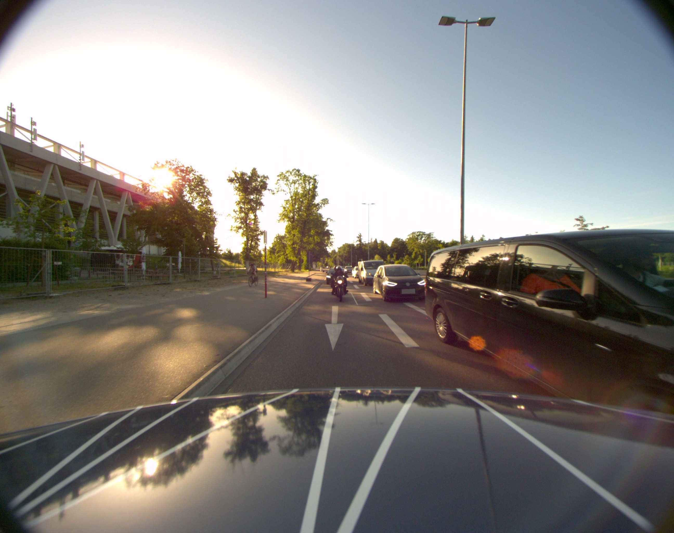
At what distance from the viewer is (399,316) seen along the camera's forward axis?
757 cm

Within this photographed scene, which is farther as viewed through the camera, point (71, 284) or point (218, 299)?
point (71, 284)

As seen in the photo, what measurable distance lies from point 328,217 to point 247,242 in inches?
634

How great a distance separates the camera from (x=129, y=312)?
7.75 meters

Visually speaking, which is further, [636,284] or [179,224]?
[179,224]

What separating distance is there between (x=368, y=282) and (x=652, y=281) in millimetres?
15035

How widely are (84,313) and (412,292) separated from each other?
11109mm

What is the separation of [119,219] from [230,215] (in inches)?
1553

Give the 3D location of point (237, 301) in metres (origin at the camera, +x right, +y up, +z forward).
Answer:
(-4.42, -1.42, 10.35)

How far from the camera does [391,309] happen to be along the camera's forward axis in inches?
345

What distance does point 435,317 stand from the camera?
15.7ft

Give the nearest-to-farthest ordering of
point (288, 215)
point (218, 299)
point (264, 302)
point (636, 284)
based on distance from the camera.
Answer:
point (636, 284) → point (264, 302) → point (218, 299) → point (288, 215)

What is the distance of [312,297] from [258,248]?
33944 mm

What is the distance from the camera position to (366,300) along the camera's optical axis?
36.3 feet

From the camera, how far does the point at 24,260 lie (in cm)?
1359

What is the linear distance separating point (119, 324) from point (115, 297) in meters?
6.36

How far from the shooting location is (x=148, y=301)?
33.0ft

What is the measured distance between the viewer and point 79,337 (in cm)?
513

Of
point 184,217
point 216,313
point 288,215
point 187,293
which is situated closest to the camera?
point 216,313

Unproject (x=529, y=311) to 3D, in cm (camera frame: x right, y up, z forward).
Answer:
(198, -43, 245)

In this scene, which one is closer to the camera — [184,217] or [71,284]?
[71,284]

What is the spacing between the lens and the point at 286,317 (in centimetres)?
773

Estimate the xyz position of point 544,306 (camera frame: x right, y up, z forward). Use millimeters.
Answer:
(2255, -403, 2585)
